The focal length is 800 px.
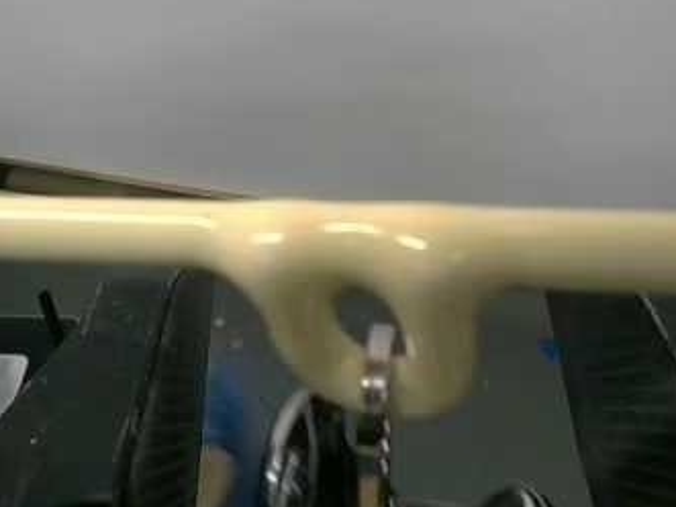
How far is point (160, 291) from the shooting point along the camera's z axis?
0.249 ft

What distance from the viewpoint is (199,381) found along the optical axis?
0.084m

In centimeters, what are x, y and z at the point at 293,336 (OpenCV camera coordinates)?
(-0.4, 0.8, 7.9)

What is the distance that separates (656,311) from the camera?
0.244 ft

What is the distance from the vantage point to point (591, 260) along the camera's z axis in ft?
0.222

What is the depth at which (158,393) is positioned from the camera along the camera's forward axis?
7.0 cm

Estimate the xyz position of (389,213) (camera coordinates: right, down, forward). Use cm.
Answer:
(0.5, -0.4, 7.1)

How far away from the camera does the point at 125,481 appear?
0.062 m

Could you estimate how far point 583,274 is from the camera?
0.068m

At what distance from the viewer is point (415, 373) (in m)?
0.080

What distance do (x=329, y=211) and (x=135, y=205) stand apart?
0.063 feet

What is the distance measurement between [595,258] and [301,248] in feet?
0.083

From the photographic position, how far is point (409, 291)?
70mm

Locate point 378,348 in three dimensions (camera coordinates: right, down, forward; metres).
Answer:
(0.004, 0.010, 0.086)

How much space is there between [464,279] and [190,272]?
1.10 inches
